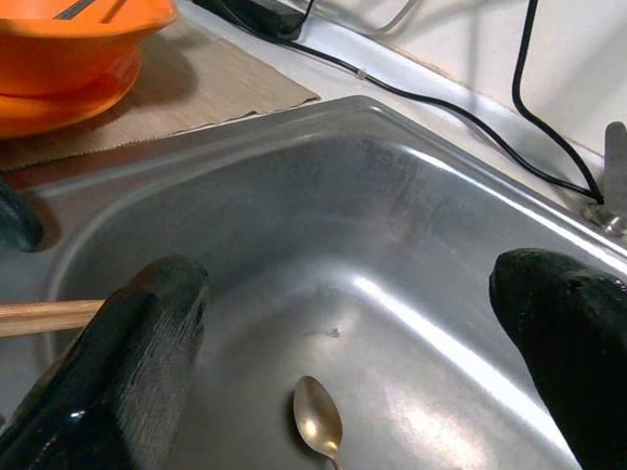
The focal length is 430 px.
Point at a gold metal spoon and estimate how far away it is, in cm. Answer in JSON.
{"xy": [317, 422], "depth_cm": 35.8}
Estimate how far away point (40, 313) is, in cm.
14.1
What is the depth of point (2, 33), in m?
0.194
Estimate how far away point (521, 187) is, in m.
0.401
